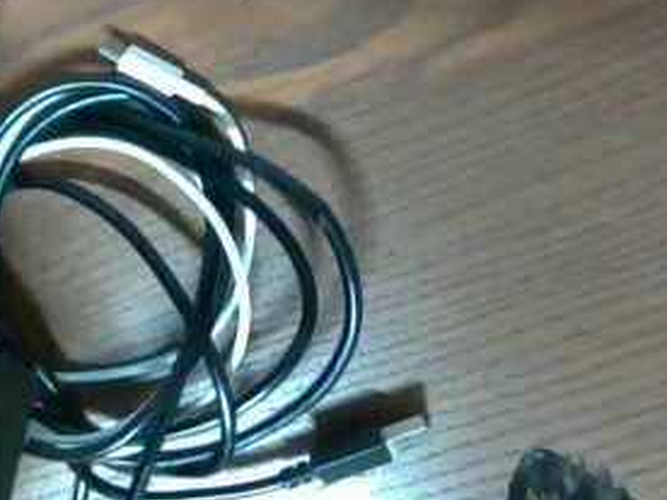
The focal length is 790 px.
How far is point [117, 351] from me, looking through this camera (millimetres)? Roughly 226mm.
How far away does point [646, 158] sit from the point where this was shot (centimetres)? Looks like 22.4cm.
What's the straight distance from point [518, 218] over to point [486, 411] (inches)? Estimated: 2.2in.
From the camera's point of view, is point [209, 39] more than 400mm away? no
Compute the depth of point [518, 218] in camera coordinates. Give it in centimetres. Approximately 22.5cm.
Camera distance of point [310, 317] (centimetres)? The depth is 22.2cm.
